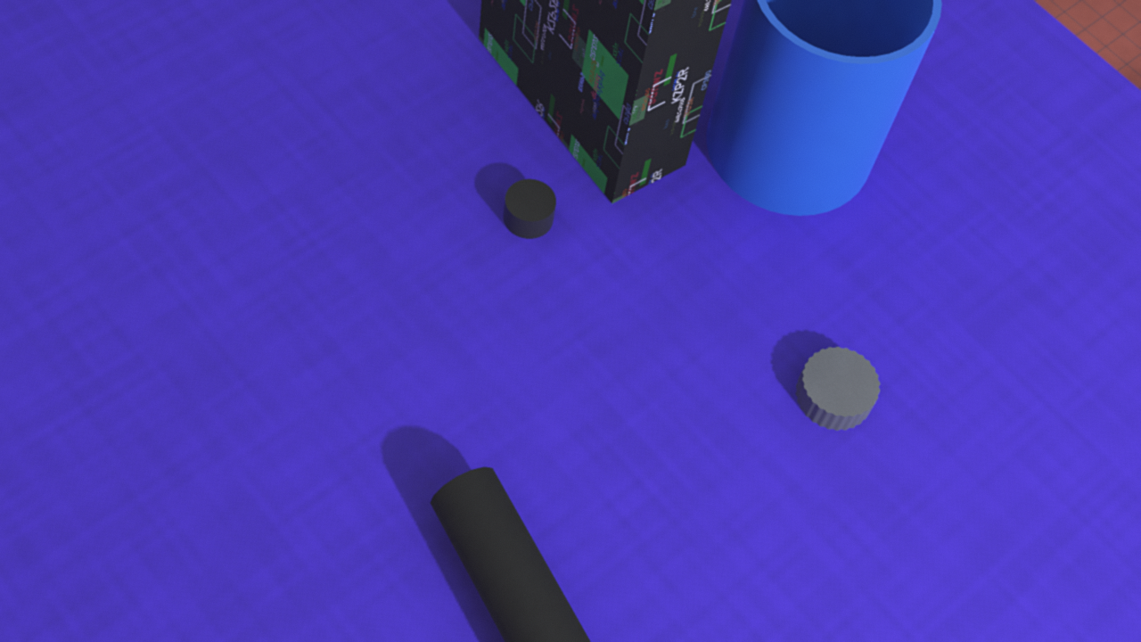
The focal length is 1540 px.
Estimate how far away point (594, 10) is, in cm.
54.8
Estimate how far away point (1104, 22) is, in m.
1.694
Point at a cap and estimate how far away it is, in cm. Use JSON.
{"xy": [837, 388], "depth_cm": 56.6}
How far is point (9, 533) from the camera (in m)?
0.519
